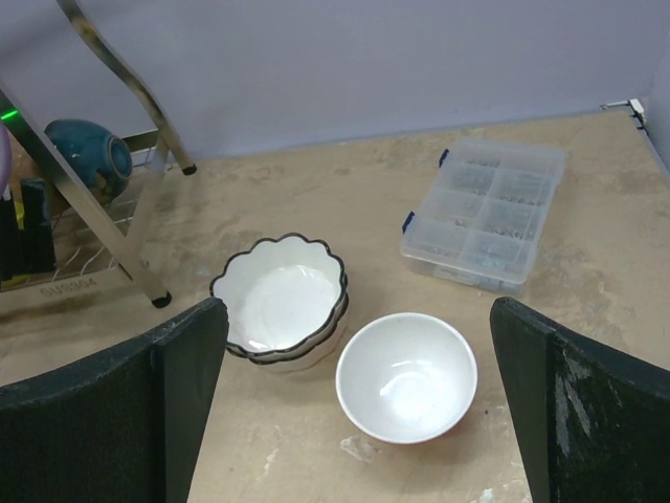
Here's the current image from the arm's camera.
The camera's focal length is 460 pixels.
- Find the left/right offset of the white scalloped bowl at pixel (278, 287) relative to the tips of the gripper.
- 9.0cm to the left
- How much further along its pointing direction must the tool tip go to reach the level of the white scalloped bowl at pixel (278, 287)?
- Approximately 20.2cm
